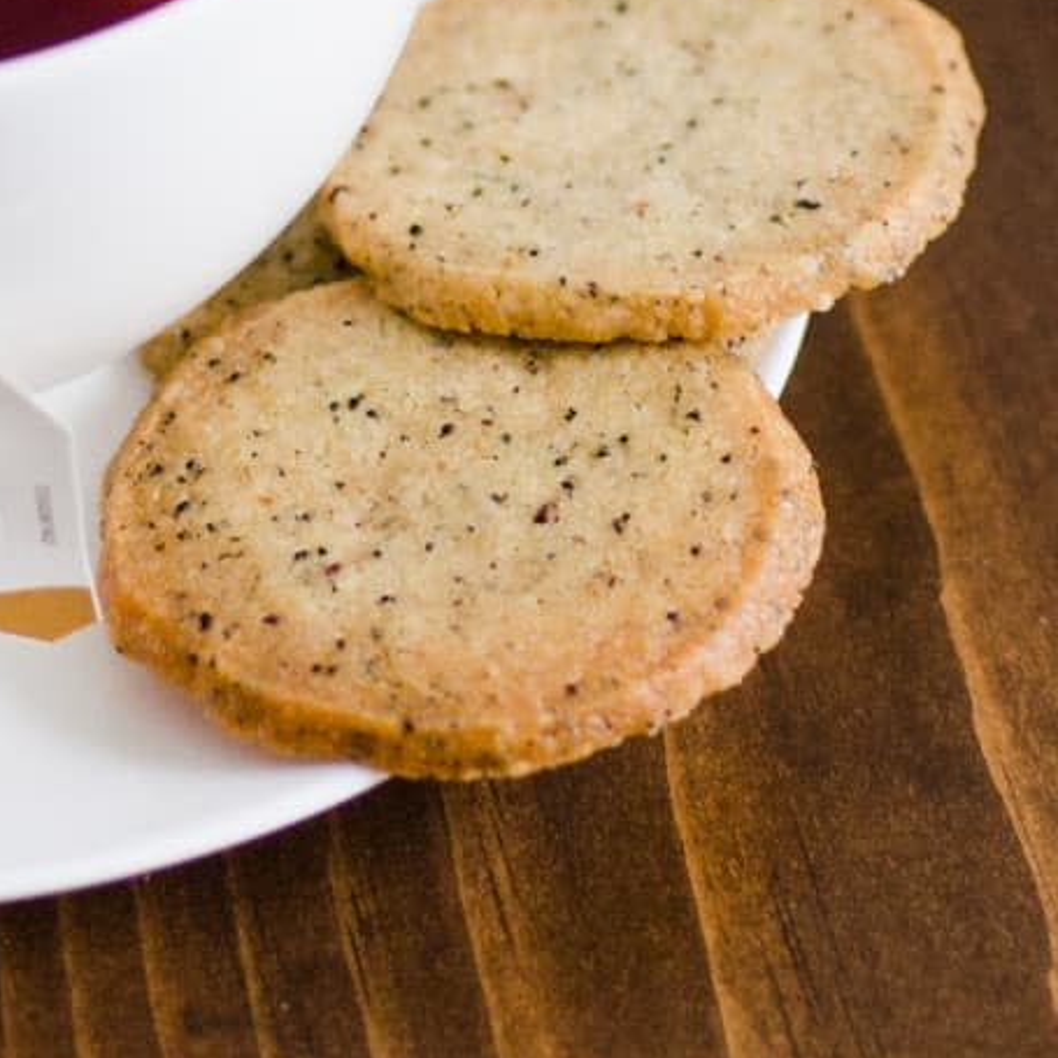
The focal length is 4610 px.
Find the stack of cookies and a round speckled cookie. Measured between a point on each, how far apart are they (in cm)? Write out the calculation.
Stack of cookies: at (535, 366), depth ≈ 38.0 cm
Round speckled cookie: at (452, 538), depth ≈ 36.3 cm
Offset in the image plane ≈ 1.4 cm
Depth offset = 38.0 − 36.3 = 1.7 cm
Straight-line distance = √(offset in the image plane² + depth offset²) = √(1.4² + 1.7²) = 2.2 cm
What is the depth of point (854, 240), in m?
0.382
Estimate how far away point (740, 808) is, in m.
0.379
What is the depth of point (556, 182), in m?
0.391
